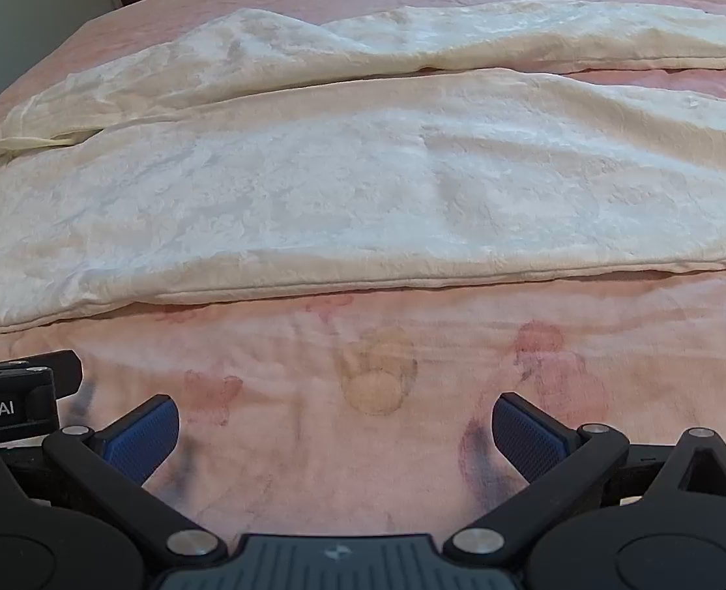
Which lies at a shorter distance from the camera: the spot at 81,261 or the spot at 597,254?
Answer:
spot at 597,254
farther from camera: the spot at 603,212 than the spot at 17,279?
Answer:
No.
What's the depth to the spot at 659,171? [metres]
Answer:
0.247
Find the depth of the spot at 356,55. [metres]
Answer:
0.339
